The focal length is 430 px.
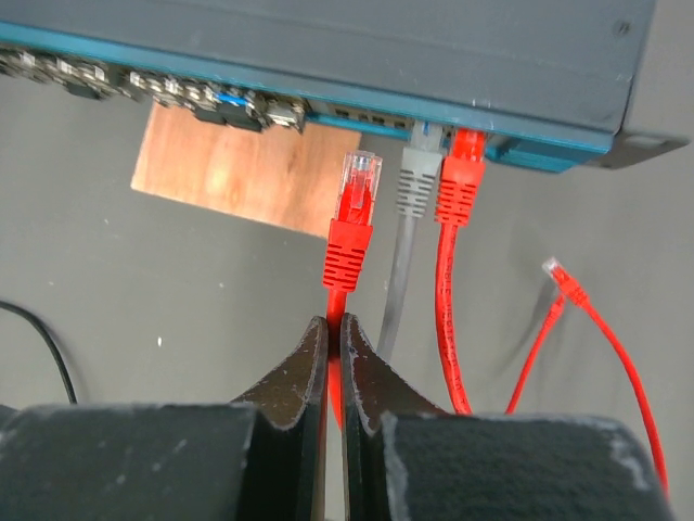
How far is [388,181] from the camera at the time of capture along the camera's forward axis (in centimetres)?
42.7

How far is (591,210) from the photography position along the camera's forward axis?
407mm

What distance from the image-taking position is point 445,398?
415 millimetres

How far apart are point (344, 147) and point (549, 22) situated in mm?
306

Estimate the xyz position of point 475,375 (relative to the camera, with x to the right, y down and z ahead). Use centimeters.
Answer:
(12.5, 10.8, 41.3)

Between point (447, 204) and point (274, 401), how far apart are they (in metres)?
0.096

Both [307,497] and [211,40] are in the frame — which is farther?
[211,40]

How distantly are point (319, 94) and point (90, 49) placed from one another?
7.9cm

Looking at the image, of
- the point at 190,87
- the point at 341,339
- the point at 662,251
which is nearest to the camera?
the point at 341,339

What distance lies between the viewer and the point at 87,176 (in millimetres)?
463

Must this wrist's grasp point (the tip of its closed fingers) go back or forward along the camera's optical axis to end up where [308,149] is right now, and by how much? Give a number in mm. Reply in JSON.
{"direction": "forward", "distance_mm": 279}

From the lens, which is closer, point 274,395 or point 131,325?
point 274,395

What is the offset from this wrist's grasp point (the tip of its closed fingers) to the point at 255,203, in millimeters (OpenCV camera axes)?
(-89, -82, 283)

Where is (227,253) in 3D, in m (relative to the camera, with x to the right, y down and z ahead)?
(-0.125, -0.011, 0.442)

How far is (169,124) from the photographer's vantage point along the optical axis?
17.52 inches

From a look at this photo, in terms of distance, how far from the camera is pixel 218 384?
43.9 cm

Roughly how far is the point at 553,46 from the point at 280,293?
0.347m

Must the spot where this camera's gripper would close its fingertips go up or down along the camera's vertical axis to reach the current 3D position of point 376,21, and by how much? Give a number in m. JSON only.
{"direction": "up", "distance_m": 0.097}

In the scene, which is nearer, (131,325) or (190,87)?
(190,87)

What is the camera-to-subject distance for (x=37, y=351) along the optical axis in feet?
1.516

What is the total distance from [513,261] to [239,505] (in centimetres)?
42.0

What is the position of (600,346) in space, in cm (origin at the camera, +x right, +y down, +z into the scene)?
(24.2, 7.9, 40.2)

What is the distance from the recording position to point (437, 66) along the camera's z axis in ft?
0.432

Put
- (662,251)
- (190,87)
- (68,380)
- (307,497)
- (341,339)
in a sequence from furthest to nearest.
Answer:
(68,380)
(662,251)
(190,87)
(341,339)
(307,497)

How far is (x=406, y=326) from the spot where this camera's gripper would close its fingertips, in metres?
0.282

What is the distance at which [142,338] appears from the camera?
44.9cm

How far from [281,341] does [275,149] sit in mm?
195
